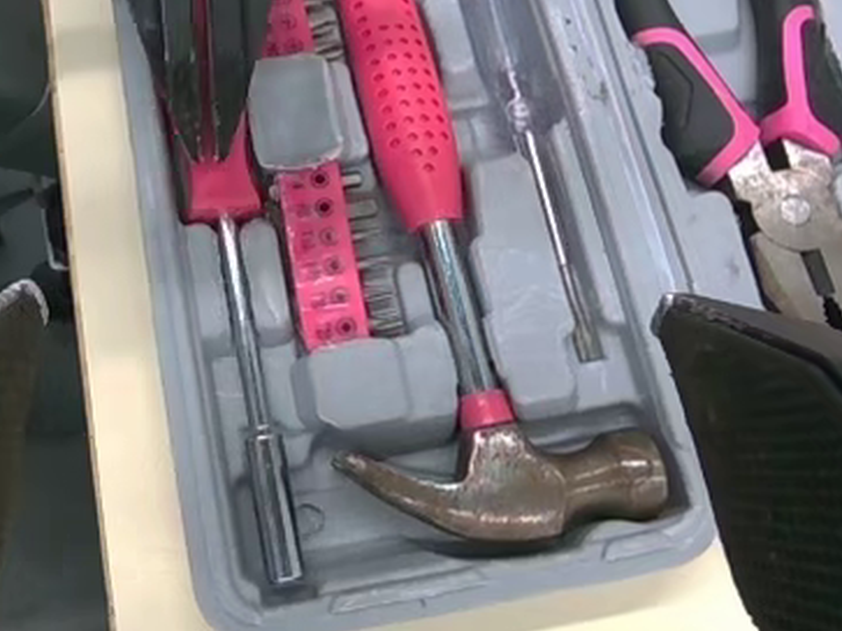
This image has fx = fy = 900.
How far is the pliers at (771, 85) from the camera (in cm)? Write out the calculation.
Real span ~ 5.0 cm
Edges: (663, 121), (835, 65)
Apparent span = sqrt((835 - 663)**2 + (121 - 65)**2) = 181 px
Distance = focal length * real span / apparent span = 900 * 5.0 / 181 = 24.9 cm
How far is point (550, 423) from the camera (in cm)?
21.4
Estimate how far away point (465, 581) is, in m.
0.199
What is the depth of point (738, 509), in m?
0.085
